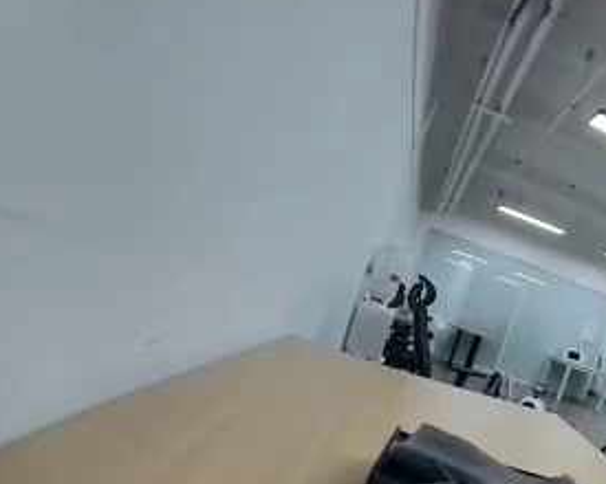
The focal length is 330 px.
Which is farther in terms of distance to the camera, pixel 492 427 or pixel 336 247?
pixel 336 247

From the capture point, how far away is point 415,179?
3.46 m

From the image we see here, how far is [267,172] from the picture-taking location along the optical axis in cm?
79.8

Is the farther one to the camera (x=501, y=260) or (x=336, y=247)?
(x=501, y=260)

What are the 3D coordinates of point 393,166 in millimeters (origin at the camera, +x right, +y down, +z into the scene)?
(543, -499, 2125)

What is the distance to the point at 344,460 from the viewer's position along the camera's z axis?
42.2 centimetres

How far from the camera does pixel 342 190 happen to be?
4.422 ft

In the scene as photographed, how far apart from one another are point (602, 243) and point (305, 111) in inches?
194.47

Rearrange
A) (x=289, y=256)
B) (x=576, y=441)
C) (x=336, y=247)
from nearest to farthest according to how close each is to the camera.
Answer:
1. (x=576, y=441)
2. (x=289, y=256)
3. (x=336, y=247)

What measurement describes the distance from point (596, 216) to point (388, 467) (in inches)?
208.11

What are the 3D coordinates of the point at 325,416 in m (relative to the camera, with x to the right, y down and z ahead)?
(0.022, 0.314, 0.568)

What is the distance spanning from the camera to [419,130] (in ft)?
8.36

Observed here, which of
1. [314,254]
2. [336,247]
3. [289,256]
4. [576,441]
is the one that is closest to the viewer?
[576,441]

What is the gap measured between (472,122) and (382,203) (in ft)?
4.56

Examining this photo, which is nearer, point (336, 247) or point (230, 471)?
point (230, 471)

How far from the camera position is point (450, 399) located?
2.602 feet

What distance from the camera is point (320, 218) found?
1223mm

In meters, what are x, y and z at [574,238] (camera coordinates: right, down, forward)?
(3.737, -0.248, 3.717)

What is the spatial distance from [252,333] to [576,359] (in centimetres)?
459.6

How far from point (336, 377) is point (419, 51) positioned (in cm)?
164.3

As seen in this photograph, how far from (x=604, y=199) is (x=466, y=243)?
7.279 feet

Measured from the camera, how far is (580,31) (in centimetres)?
198.2

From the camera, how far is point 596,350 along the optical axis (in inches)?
124.31
